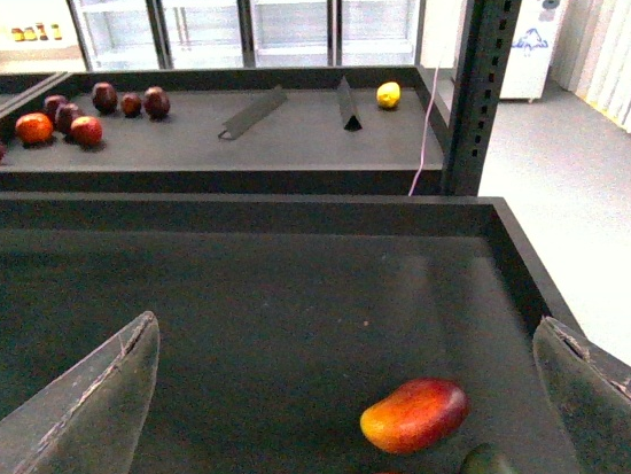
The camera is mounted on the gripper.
Is the spot at pixel column 114, row 96 more distant from the camera than 200 cm?
Answer:
nope
i need the depth for the spot at pixel column 236, row 323
Use centimetres. Digits only.
Answer:
65.7
Which of the spot at pixel column 242, row 421 and the spot at pixel column 334, row 307 is at the greater distance from the camera?
Answer:
spot at pixel column 334, row 307
Who's closer to the camera, the spot at pixel column 328, row 401 or the spot at pixel column 477, row 451?
Answer:
spot at pixel column 477, row 451
Tell me the distance from the viewpoint to the spot at pixel column 147, row 119. Use centimetres. Digits only.
Answer:
130.4
What's the length of the vector from the spot at pixel column 334, row 307 to the spot at pixel column 236, row 323? Use centimetres. Digits only.
Answer:
14.5
